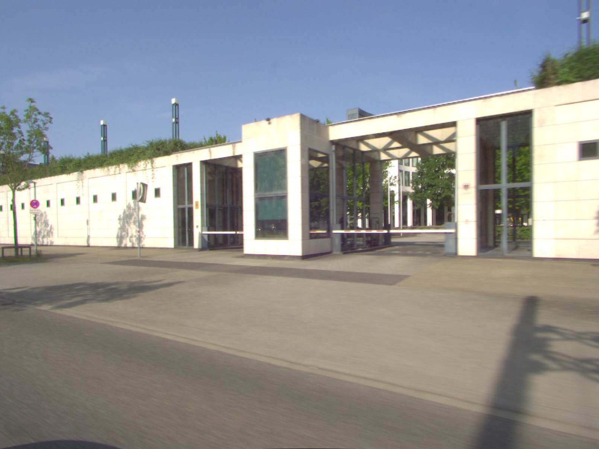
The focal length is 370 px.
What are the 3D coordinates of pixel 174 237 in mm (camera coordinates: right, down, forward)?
(-7564, 764, 22484)

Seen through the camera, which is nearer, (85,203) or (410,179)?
(85,203)

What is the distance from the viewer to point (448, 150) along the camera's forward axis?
762 inches

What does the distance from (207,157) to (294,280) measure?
13.0 meters

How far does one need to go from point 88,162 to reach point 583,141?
30331mm

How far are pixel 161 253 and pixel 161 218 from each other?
4.28m

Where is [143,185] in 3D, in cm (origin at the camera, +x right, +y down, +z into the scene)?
(-897, -214, 2135)

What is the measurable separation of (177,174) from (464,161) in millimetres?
16459

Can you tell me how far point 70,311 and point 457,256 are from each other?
1209 centimetres

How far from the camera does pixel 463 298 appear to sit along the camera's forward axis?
735 centimetres

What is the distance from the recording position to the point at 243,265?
13415mm

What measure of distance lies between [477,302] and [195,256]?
1307 cm

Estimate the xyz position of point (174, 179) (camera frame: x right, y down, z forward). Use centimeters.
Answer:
(-757, -261, 2251)

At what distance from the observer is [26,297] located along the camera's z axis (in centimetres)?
880

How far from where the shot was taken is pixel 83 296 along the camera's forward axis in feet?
28.5

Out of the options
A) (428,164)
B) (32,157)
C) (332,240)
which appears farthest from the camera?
(428,164)

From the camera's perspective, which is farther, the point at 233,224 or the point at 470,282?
the point at 233,224

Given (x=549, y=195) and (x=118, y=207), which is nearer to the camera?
(x=549, y=195)

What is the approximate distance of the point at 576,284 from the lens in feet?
27.6

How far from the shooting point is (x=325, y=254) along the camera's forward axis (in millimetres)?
15958

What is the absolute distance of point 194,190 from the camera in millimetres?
21415

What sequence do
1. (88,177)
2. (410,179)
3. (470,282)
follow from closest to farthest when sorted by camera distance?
(470,282) < (88,177) < (410,179)

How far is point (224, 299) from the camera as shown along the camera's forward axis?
7.80 metres
